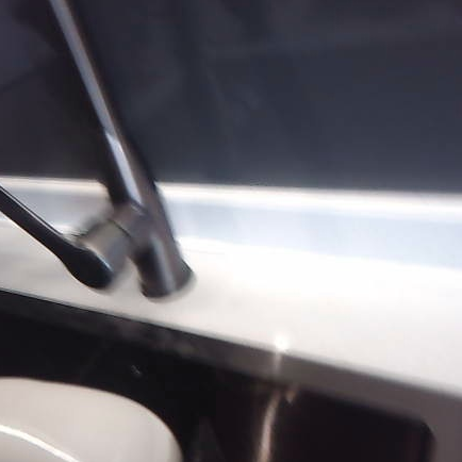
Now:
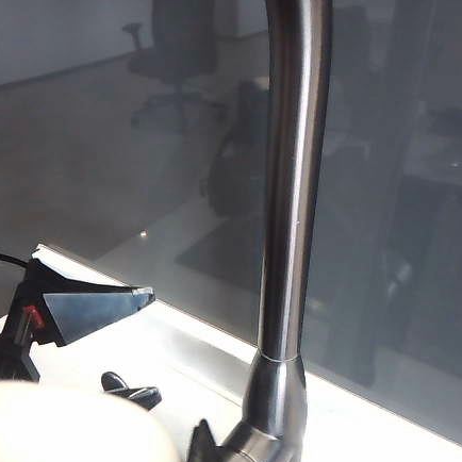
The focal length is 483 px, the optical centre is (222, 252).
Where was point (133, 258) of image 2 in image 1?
[28, 148]
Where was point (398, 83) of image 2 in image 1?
out of view
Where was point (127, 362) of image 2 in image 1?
hidden
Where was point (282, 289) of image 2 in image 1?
[82, 67]
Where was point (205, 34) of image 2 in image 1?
out of view
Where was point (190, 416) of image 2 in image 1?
hidden
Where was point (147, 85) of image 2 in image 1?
out of view
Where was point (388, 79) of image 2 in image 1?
out of view
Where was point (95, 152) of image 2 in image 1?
out of view
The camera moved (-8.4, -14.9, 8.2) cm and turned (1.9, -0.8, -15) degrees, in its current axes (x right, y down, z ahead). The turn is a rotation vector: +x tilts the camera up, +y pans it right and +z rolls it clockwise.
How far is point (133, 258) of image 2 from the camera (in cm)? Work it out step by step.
Match in image 1: (28, 148)
Lens distortion: small
With the camera's turn undone = (28, 148) rotated by (-1.9, 0.8, 15) degrees = (68, 120)
Parallax in y = 120 − 258 = -138 px
Pixels from centre = 120 − 252 = -132 px
Depth = (focal length × move down − pixels from centre × move ahead) ÷ parallax = (483 × (-14.9) − (-132) × 8.2) ÷ (-138) = (-7196.7 − (-1082.4)) ÷ (-138) = -6114.3 ÷ (-138) = 44.3 cm
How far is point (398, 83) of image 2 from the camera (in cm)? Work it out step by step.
Match in image 1: out of view, so can't triangulate
Estimated depth ≈ 24.0 cm
